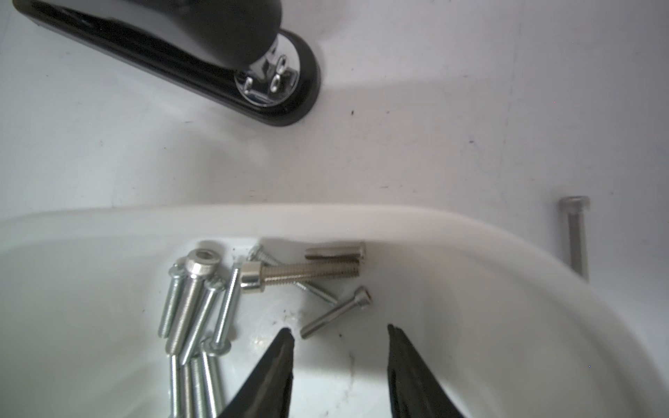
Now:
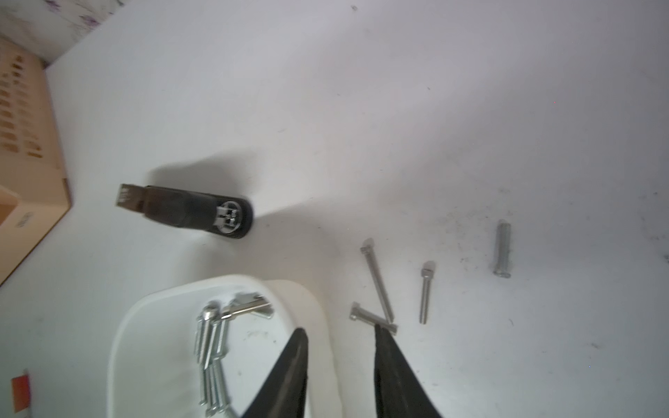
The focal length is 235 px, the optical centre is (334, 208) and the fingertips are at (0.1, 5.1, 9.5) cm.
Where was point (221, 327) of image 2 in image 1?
[225, 297]
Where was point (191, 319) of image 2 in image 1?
[157, 269]
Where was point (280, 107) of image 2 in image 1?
out of view
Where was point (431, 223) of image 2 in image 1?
out of view
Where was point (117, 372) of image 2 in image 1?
out of view
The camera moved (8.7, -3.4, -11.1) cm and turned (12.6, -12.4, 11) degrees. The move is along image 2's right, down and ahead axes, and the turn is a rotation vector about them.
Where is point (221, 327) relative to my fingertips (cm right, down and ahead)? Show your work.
In image 1: (225, 297)
Lens distortion: small
With the camera's turn undone = (225, 297) rotated by (-12.6, 12.4, -11) degrees = (297, 370)
Parallax in x = 297 - 221 = 76 px
Pixels from centre = 297 - 334 = -37 px
Depth = (focal length · move right - pixels from centre · move ahead) / parallax = (235 · 8.7 - (-37) · (-11.1)) / 76 = (2044.5 - 410.7) / 76 = 1633.8 / 76 = 21.5 cm
Right of the camera ≈ -10.4 cm
Down from the camera ≈ 10.2 cm
From the fingertips = (right, down, depth) - fingertips = (-10.4, 10.2, 21.5) - (0.1, 5.1, 9.5) = (-10.5, 5.1, 12.0) cm
Would closing now pinch that exact spot? no
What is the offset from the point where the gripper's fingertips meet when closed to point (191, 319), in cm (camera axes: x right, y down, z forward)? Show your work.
In image 1: (157, 269)
Lens distortion: small
With the camera's turn undone = (157, 269) rotated by (-12.6, 12.4, -11) degrees = (233, 345)
Parallax in x = 233 - 191 = 42 px
Pixels from centre = 233 - 334 = -101 px
Depth = (focal length · move right - pixels from centre · move ahead) / parallax = (235 · 8.7 - (-101) · (-11.1)) / 42 = (2044.5 - 1121.1) / 42 = 923.4 / 42 = 22.0 cm
Right of the camera ≈ -13.5 cm
Down from the camera ≈ 9.7 cm
From the fingertips = (right, down, depth) - fingertips = (-13.5, 9.7, 22.0) - (0.1, 5.1, 9.5) = (-13.6, 4.6, 12.5) cm
Would closing now pinch that exact spot? no
